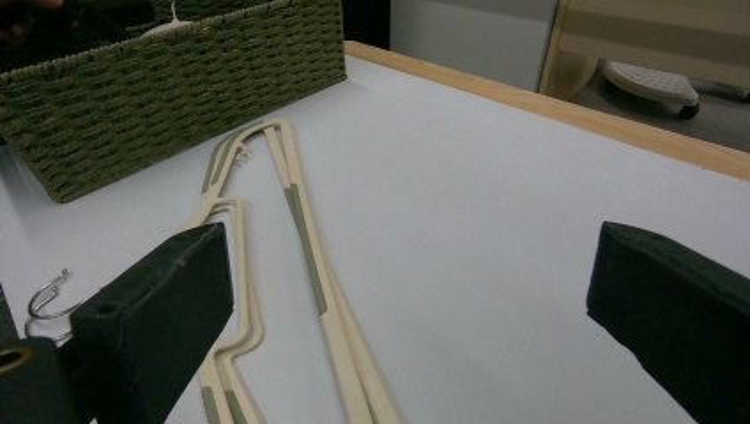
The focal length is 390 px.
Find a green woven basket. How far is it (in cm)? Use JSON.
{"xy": [110, 106], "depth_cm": 35.7}
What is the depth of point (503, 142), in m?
0.40
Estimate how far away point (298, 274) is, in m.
0.29
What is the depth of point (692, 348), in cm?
7.0
